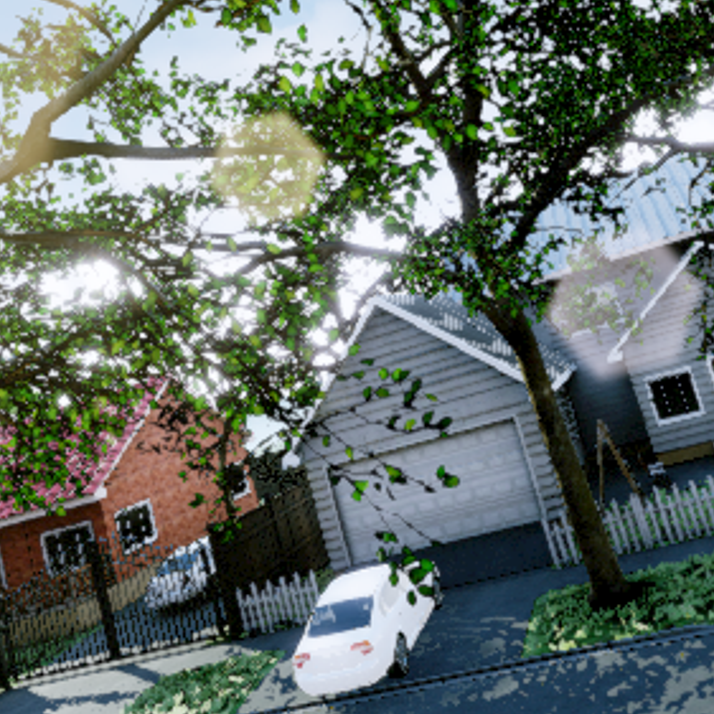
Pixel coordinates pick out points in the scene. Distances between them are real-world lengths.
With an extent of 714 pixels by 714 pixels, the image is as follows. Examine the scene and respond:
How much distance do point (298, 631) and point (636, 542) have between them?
7.67m

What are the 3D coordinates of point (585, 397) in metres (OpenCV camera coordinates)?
(7.63, 1.17, 26.81)

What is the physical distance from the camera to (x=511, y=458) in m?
19.9

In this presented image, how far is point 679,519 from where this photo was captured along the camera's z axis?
1815 centimetres

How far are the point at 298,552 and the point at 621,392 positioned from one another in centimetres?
1128

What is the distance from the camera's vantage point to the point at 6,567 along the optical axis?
2946 cm

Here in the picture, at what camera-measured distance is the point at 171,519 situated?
3138 centimetres

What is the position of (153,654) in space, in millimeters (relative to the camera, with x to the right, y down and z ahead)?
(-4745, 6872, 21445)

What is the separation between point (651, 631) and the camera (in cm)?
1345

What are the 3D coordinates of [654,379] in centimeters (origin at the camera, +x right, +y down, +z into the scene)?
(865, 53, 2323)

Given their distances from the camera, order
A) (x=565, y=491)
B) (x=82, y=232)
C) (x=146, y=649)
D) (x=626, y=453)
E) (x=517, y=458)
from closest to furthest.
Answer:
1. (x=82, y=232)
2. (x=565, y=491)
3. (x=517, y=458)
4. (x=146, y=649)
5. (x=626, y=453)

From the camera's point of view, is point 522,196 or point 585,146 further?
point 585,146

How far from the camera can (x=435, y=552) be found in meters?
20.1

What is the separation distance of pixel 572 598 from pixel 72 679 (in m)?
12.6

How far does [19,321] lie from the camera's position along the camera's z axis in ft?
30.2

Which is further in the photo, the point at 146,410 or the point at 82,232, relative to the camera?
the point at 146,410

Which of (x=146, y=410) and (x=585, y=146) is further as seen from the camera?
(x=146, y=410)

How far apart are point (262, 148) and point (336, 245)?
7.81m

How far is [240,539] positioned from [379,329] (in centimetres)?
618

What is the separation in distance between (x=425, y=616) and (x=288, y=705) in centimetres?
298

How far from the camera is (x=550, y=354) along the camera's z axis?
25578 mm

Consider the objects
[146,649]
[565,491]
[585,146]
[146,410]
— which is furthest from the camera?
[146,410]

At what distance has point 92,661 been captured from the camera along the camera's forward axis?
21833mm
